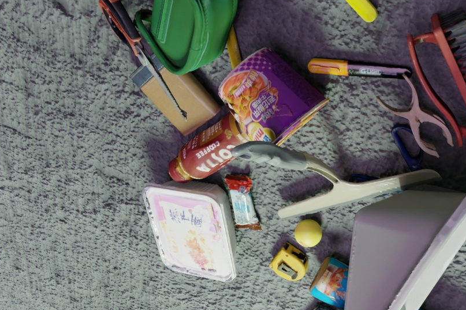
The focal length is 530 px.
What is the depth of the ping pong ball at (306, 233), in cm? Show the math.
Edges: (294, 233), (322, 233)
Actual span ≈ 4.2 cm
Span in the image = 322 − 294 = 28 px
Distance from the camera = focal length × actual span / span in the image = 530 × 4.2 / 28 = 79.5 cm
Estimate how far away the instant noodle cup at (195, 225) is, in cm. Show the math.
Edges: (191, 182), (191, 275)
Actual span ≈ 14.7 cm
Span in the image = 275 − 182 = 93 px
Distance from the camera = focal length × actual span / span in the image = 530 × 14.7 / 93 = 83.8 cm
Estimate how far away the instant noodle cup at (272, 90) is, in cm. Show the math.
Edges: (235, 68), (297, 130)
Actual span ≈ 10.6 cm
Span in the image = √((297 − 235)² + (130 − 68)²) = 88 px
Distance from the camera = focal length × actual span / span in the image = 530 × 10.6 / 88 = 63.8 cm
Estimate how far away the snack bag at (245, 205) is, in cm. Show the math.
Edges: (236, 174), (247, 228)
Actual span ≈ 8.4 cm
Span in the image = √((247 − 236)² + (228 − 174)²) = 55 px
Distance from the camera = focal length × actual span / span in the image = 530 × 8.4 / 55 = 80.9 cm
